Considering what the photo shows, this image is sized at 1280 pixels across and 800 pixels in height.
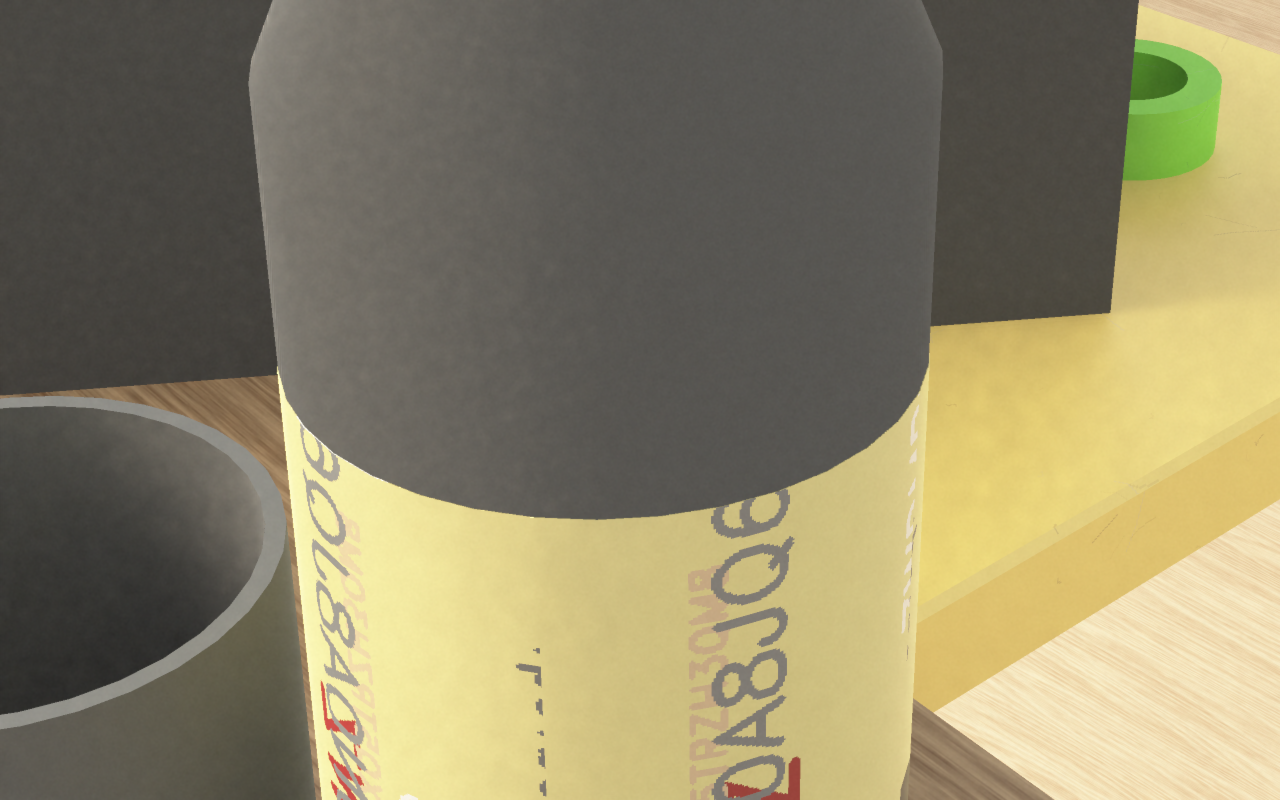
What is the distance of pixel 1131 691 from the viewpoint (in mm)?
1538

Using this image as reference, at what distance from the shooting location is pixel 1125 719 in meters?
1.51

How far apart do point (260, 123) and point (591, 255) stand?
0.04m

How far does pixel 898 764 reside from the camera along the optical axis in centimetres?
31.4

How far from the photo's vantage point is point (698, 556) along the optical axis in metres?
0.27

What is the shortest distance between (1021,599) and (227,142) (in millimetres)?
198

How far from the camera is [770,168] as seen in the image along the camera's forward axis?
0.25m

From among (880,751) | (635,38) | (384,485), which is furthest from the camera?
(880,751)

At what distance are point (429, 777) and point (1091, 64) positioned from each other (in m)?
0.33

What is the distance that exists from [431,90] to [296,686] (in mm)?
139

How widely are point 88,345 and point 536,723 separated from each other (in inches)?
12.68

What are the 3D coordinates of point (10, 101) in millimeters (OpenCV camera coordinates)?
(-135, -64, 546)

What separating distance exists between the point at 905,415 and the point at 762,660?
3.2 cm

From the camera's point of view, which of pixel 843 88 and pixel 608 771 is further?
pixel 608 771

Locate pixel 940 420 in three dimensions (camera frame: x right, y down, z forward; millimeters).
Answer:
(67, 5, 568)

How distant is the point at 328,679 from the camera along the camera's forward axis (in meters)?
0.30

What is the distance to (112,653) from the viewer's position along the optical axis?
0.41 m

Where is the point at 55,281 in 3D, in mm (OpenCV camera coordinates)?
(-131, -26, 570)

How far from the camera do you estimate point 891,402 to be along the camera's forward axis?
27.9 cm

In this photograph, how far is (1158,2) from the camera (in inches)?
96.60

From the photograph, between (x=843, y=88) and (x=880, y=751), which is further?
(x=880, y=751)

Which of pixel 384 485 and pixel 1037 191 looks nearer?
pixel 384 485

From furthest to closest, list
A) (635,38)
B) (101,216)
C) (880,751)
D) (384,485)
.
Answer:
(101,216) → (880,751) → (384,485) → (635,38)
